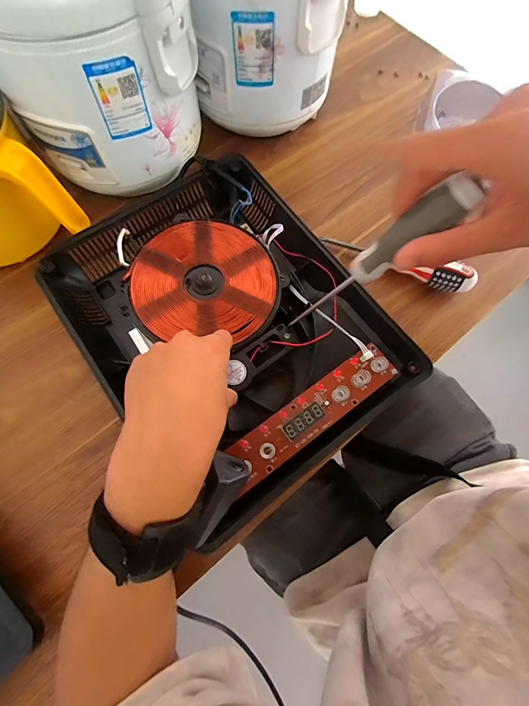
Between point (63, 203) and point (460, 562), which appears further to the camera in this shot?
point (63, 203)

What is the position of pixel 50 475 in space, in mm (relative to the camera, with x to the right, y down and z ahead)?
(-217, 124, 311)

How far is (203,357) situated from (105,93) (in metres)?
0.279

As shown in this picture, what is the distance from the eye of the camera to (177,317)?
307 mm

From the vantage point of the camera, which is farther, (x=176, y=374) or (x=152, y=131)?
(x=152, y=131)

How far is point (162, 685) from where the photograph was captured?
19.2cm

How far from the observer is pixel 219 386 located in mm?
208

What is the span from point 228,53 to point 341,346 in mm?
356

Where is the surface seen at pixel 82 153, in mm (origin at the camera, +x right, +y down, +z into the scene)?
(-199, -218, 334)

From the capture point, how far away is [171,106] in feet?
1.095

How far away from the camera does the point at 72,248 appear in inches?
13.43

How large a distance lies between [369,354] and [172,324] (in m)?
0.198

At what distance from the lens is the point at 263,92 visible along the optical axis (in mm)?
381

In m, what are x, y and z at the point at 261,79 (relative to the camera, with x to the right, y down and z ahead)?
(-0.004, -0.329, 0.368)

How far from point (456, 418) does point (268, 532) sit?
335 millimetres

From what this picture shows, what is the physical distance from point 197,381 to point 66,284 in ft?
0.831

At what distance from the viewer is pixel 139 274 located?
12.55 inches

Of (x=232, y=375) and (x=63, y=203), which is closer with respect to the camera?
(x=232, y=375)

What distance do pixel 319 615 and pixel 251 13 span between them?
683 millimetres

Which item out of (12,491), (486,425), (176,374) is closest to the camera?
(176,374)

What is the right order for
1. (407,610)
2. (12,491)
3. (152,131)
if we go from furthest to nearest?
(152,131) → (12,491) → (407,610)

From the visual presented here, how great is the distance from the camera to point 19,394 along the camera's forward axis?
331 millimetres

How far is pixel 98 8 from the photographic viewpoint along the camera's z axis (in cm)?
24.5
